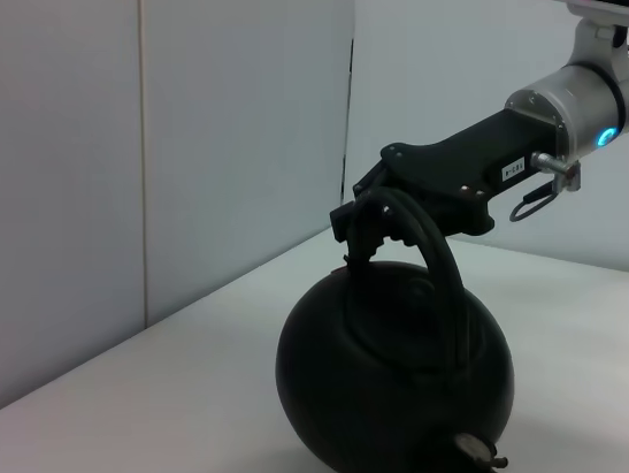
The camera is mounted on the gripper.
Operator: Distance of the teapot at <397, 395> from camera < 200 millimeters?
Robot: no
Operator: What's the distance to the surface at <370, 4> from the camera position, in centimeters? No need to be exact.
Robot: It's about 88 centimeters away.
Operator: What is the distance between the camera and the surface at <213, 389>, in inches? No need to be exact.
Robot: 21 inches from the camera.
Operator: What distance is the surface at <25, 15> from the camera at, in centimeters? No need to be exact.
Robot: That's 45 centimeters.
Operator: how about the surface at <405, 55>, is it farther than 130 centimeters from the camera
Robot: no
